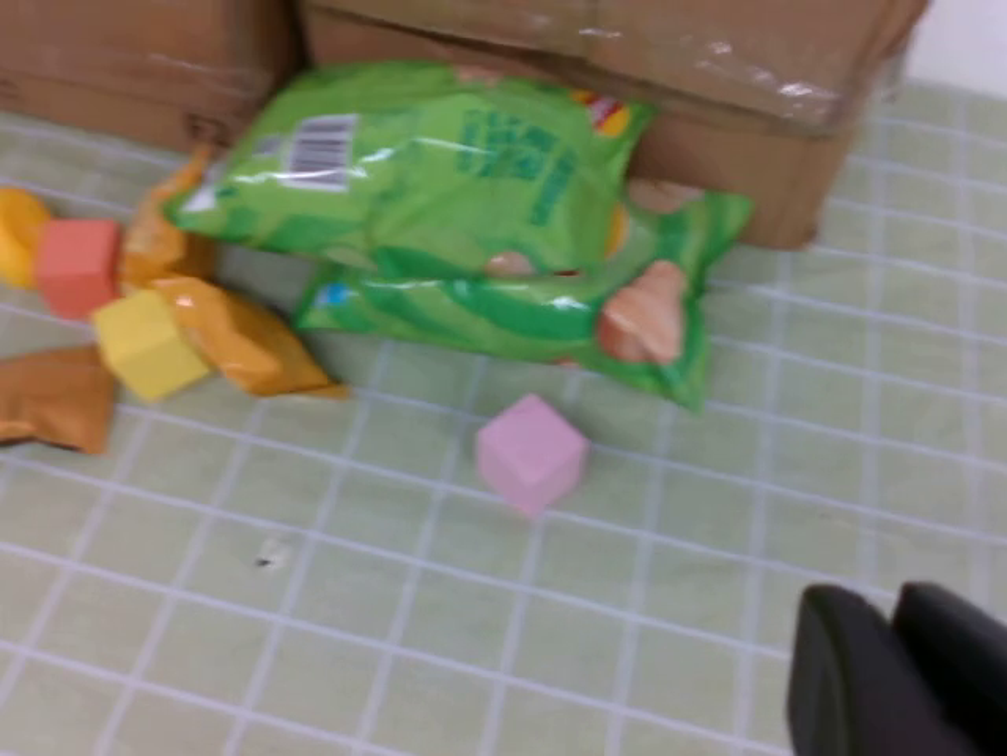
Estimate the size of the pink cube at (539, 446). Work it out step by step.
True span ≈ 4.5 cm
Opposite edges: (496, 490), (565, 421)
Span in pixels = √((565 − 496)² + (490 − 421)²) = 98 px
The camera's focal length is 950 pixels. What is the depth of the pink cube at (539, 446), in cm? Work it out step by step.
Distance = focal length × true span ÷ span in pixels = 950 × 4.5 ÷ 98 = 43.6 cm
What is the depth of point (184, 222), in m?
0.427
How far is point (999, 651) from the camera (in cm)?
9.7
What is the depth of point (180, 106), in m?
0.528
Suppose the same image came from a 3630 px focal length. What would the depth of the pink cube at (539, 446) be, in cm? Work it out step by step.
Distance = focal length × true span ÷ span in pixels = 3630 × 4.5 ÷ 98 = 166.7 cm
